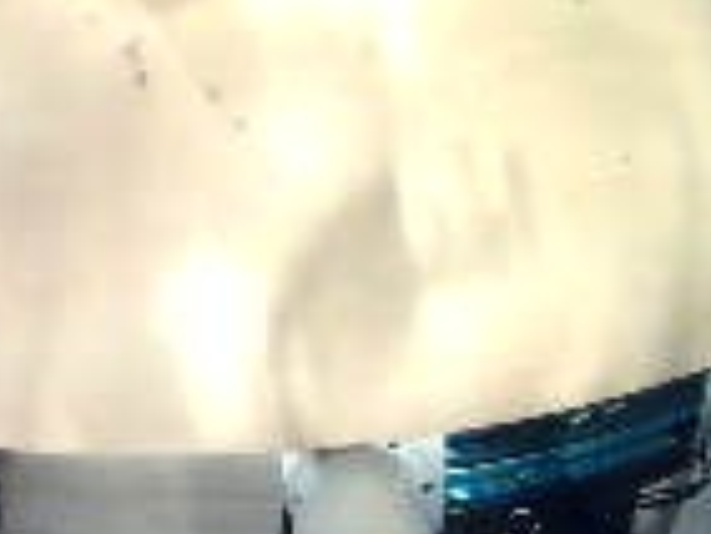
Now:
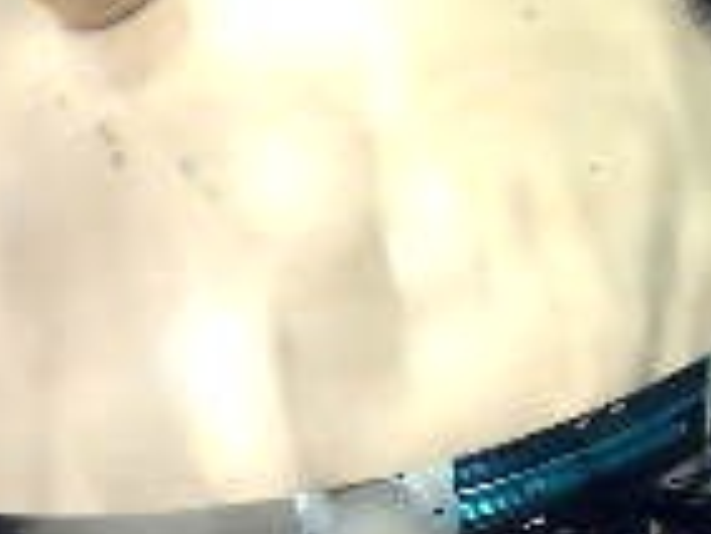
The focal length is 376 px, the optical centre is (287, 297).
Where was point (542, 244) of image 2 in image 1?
[566, 225]
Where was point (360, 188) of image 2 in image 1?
[392, 140]
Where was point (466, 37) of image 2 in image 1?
[514, 9]
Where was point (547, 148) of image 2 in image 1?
[582, 131]
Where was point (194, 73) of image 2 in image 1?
[233, 3]
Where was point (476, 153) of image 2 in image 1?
[512, 123]
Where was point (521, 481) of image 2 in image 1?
[511, 467]
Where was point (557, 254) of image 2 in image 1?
[579, 238]
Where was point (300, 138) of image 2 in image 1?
[335, 81]
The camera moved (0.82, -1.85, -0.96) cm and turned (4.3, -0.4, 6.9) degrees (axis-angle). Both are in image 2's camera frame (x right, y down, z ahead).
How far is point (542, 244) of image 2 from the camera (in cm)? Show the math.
In image 1: (566, 225)
Lens distortion: too large to triangulate
Depth ≈ 23.1 cm
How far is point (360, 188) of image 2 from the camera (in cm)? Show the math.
In image 1: (392, 140)
Lens distortion: too large to triangulate
Depth ≈ 23.8 cm
